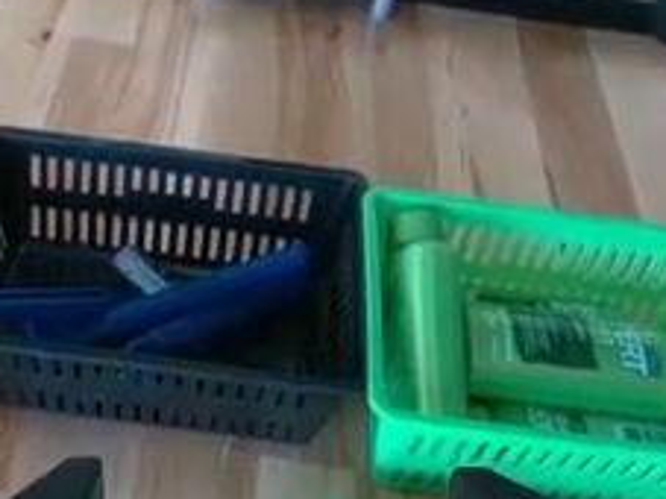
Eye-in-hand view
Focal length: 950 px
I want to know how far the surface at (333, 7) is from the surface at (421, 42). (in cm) 5.9 centimeters
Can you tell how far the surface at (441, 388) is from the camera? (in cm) 33.1 centimeters
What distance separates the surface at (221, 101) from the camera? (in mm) 516 millimeters
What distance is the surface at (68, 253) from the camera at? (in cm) 40.2 centimeters
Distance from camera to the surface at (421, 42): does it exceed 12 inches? yes
